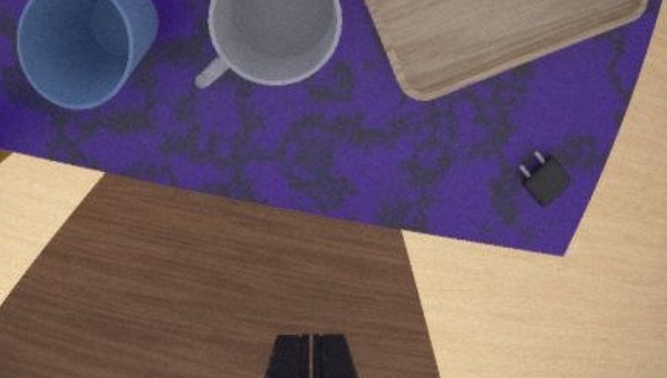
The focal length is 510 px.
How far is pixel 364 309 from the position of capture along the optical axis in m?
0.910

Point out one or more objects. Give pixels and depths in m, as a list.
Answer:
- tray (474, 5): 0.385 m
- charger (545, 180): 0.447 m
- cup (84, 39): 0.369 m
- mug (273, 20): 0.386 m

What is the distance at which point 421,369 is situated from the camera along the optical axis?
31.38 inches

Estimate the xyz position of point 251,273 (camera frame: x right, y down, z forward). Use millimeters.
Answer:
(-152, 158, 927)

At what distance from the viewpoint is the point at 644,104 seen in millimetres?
1127

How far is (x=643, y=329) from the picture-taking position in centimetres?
149.2

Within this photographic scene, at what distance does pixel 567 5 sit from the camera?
38.5 cm

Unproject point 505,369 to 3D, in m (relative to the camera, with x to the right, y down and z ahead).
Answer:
(0.565, 0.591, 1.524)

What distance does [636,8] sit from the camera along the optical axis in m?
0.375

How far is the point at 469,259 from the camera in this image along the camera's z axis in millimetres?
1313

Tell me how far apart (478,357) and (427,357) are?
2.501ft

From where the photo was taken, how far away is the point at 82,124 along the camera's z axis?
42.3 centimetres
